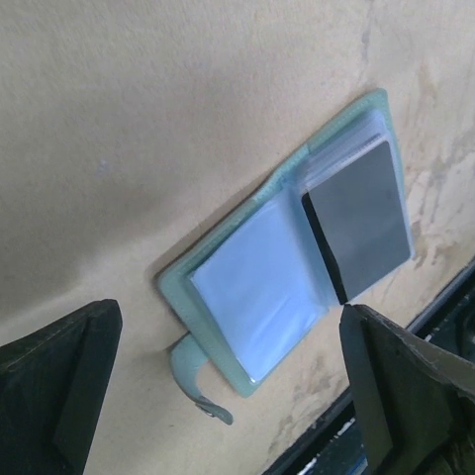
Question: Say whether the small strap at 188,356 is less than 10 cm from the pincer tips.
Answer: yes

